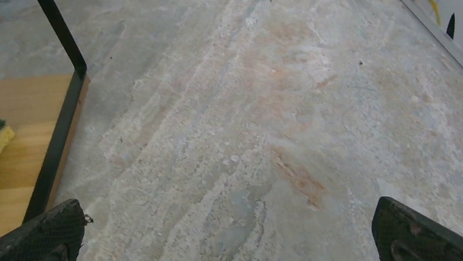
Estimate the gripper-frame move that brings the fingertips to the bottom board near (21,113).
17.7 centimetres left; 4.5 centimetres down; 15.4 centimetres forward.
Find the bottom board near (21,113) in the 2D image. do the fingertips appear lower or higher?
Lower.
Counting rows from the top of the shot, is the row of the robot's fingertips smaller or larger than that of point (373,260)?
Smaller.
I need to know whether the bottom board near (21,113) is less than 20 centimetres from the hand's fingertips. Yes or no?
No.
